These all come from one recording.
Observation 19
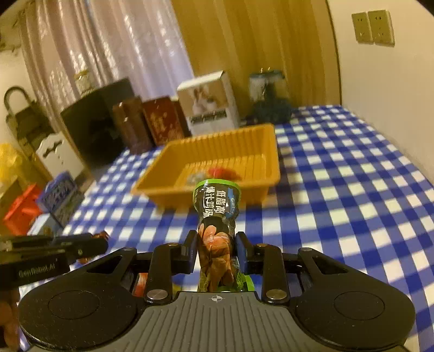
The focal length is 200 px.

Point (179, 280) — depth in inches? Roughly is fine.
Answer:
10in
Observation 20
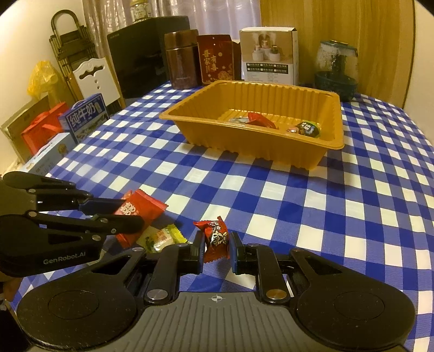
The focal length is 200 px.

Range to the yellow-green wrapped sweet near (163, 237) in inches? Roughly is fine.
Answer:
8in
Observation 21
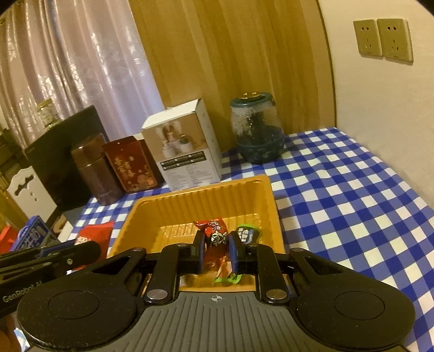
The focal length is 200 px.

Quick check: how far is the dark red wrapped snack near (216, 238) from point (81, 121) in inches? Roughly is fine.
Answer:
35in
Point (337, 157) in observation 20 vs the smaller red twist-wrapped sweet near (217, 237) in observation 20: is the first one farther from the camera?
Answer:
yes
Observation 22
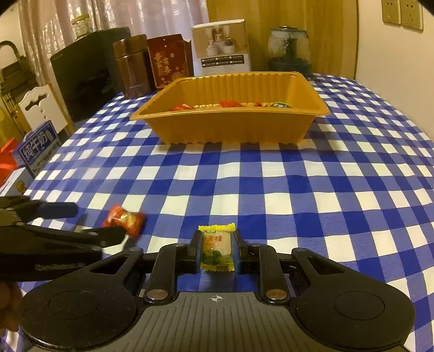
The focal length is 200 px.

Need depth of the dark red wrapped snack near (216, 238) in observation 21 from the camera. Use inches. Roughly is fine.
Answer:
5in
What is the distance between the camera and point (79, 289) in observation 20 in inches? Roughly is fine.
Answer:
2in
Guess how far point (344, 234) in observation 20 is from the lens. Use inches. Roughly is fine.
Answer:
7in
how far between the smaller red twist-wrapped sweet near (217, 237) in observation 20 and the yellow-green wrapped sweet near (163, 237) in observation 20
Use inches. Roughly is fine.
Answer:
4in
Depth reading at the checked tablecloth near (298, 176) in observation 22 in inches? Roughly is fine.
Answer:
9in
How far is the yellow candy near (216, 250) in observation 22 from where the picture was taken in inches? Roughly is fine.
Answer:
5in
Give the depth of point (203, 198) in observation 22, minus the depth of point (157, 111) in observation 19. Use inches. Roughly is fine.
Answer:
-15in
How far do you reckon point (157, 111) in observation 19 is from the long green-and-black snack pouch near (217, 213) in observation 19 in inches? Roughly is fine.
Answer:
22in
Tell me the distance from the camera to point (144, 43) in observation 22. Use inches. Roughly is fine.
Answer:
18in
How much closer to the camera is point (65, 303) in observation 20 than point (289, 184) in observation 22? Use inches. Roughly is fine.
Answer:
7in
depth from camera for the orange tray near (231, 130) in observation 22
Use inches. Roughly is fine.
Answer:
11in
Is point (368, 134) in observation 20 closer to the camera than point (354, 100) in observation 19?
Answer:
yes
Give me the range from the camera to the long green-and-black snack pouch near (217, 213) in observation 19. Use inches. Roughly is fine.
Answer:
6in
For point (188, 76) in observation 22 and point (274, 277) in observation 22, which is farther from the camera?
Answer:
point (188, 76) in observation 22
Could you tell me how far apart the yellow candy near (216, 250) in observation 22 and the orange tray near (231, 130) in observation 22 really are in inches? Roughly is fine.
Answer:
7in
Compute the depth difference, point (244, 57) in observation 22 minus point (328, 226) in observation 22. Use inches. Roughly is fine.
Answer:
10in
